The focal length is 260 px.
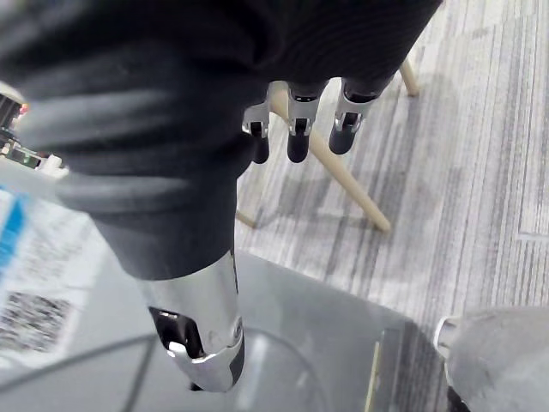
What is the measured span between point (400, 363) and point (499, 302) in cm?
18.7

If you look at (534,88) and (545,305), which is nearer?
(545,305)

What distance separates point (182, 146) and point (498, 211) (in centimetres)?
59.3

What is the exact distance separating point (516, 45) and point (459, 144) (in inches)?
9.95

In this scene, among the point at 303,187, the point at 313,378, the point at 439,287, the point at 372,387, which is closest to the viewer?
the point at 313,378

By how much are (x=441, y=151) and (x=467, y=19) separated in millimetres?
379

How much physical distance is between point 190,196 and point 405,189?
62.5 centimetres

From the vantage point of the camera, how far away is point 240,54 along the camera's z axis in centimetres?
4.6

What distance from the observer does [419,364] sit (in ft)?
1.474

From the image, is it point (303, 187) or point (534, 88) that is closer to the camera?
point (534, 88)

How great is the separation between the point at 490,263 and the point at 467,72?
441 millimetres

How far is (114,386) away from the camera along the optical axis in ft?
0.392

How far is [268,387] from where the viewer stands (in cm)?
19.8

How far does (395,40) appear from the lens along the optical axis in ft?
0.205

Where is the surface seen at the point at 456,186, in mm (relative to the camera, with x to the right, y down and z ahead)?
(377, -56, 518)

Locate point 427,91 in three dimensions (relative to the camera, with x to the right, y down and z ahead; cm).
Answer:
(39.3, -30.2, 63.8)

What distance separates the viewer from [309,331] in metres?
0.235

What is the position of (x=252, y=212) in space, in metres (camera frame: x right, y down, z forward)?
(-0.051, -0.009, 0.894)

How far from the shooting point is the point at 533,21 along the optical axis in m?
0.534

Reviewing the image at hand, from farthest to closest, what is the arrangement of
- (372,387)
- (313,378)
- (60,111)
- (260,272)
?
(372,387) > (313,378) > (260,272) > (60,111)

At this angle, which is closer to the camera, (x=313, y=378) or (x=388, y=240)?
(x=313, y=378)

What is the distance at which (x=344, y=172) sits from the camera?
0.421 metres

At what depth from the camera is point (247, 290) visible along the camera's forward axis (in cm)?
17.9
